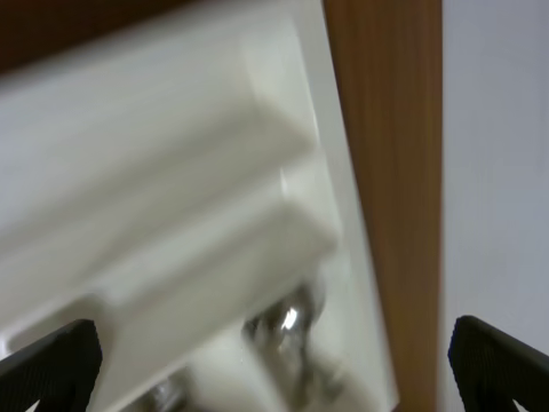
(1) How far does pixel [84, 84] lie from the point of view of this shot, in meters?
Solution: I'd estimate 0.153m.
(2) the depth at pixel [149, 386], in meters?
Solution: 0.226m.
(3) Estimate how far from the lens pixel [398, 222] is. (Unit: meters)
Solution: Somewhere near 0.384m.
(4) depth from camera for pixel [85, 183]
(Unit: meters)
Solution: It's 0.214m away.
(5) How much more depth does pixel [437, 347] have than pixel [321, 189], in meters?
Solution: Something like 0.278m.
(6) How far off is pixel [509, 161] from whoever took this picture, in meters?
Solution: 0.326m or so.
